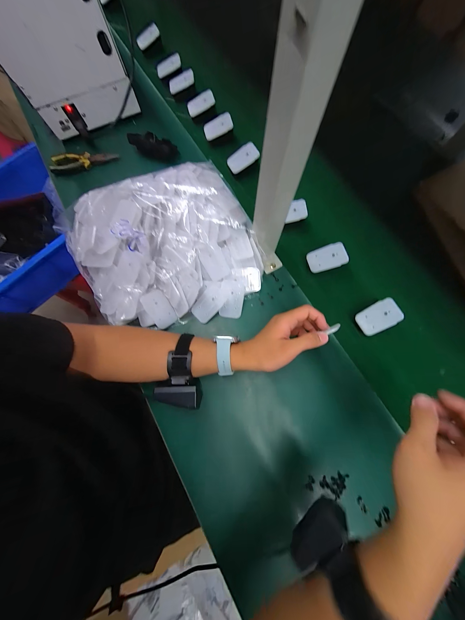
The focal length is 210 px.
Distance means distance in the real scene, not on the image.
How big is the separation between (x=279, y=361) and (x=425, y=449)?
0.164 metres

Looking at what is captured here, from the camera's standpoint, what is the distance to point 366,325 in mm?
369

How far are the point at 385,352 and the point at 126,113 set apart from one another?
0.795 m

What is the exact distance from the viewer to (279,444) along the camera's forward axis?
1.161ft

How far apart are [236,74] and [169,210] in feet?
4.377

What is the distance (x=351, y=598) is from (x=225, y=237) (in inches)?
17.55

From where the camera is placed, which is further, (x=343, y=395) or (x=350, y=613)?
(x=343, y=395)

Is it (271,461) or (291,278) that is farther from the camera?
(291,278)

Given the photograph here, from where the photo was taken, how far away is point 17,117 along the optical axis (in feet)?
2.870

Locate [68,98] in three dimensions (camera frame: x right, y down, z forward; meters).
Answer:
(-0.361, -0.465, 0.454)

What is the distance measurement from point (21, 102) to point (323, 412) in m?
0.895

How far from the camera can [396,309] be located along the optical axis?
35.7 centimetres

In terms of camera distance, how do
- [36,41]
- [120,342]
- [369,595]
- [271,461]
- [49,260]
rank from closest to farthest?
[369,595] → [120,342] → [271,461] → [36,41] → [49,260]

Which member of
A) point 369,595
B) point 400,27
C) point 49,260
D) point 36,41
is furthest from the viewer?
point 400,27

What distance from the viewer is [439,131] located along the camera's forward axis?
0.477 m

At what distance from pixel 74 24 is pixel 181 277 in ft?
1.631

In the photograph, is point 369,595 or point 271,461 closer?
point 369,595

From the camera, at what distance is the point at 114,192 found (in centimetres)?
36.3

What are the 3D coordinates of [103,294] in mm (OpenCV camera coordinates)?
(-236, -28, 379)

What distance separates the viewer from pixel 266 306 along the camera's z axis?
0.398m

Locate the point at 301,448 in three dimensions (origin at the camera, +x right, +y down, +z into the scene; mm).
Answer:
(118, 236, 352)

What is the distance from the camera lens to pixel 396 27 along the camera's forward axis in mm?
842

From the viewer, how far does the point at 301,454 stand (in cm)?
34.7
